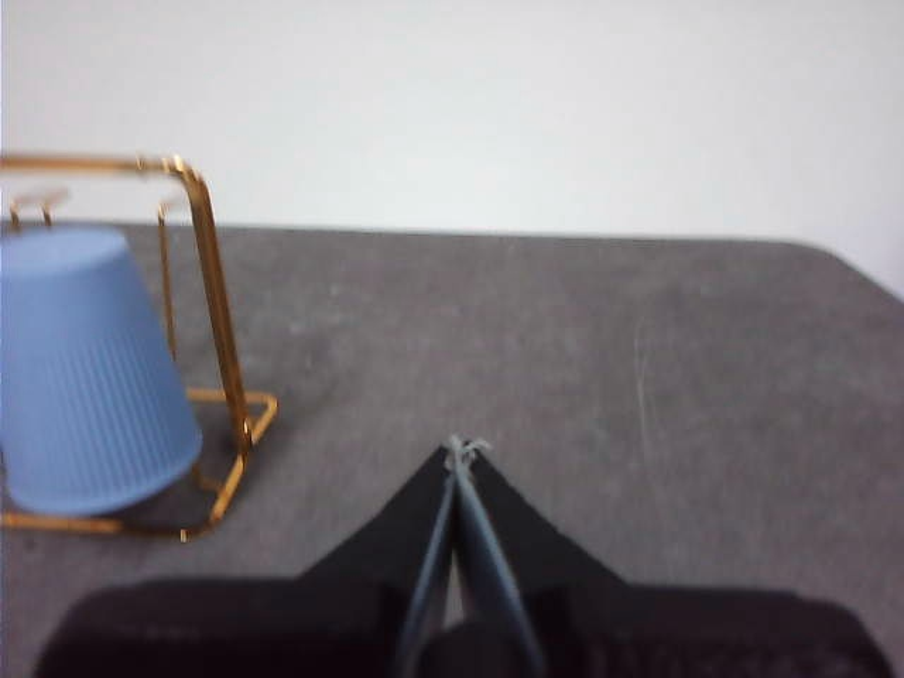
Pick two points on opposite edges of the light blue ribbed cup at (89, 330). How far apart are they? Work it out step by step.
Physical size: about 12.2 cm
Endpoints: (78, 227), (109, 510)
Size in the image = sqrt((109 - 78)^2 + (510 - 227)^2) = 285 px
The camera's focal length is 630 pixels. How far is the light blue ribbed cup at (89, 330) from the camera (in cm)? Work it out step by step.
Distance = focal length * physical size / size in the image = 630 * 12.2 / 285 = 27.0 cm
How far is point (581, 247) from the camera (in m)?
0.724
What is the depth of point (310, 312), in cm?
54.8
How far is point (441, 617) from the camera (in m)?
0.112
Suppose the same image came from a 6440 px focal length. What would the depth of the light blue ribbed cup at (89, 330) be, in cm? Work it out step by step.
Distance = focal length * physical size / size in the image = 6440 * 12.2 / 285 = 275.7 cm
